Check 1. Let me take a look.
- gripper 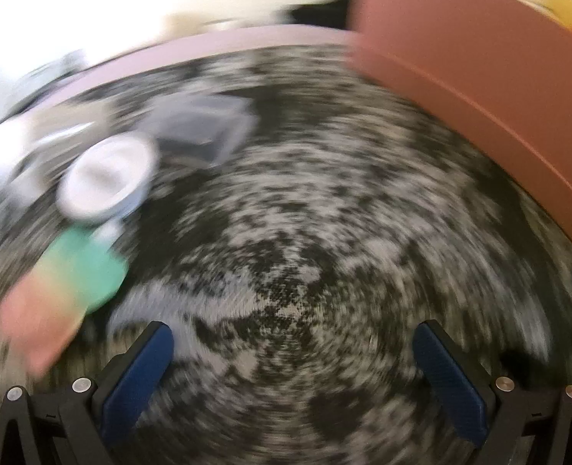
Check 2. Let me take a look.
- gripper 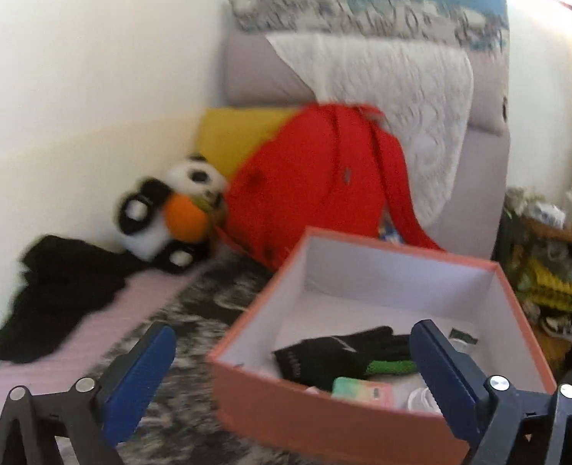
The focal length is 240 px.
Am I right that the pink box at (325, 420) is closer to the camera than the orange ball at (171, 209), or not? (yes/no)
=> Yes.
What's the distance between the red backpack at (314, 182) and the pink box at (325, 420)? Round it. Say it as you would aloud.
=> Forty-six centimetres.
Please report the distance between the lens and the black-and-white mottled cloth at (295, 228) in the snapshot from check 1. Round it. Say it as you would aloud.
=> Thirteen centimetres.
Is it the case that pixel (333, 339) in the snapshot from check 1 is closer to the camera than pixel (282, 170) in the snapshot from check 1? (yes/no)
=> Yes.
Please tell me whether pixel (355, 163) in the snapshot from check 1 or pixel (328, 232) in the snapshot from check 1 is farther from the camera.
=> Pixel (355, 163) in the snapshot from check 1.
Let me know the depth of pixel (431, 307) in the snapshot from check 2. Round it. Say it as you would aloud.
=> Forty-two centimetres.
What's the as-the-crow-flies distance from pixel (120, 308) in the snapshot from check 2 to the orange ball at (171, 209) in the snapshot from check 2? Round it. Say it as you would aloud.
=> Twenty-four centimetres.
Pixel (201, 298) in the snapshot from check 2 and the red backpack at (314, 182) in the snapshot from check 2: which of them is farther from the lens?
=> The red backpack at (314, 182) in the snapshot from check 2.
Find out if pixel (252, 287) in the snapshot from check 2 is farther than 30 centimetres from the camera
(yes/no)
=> Yes.
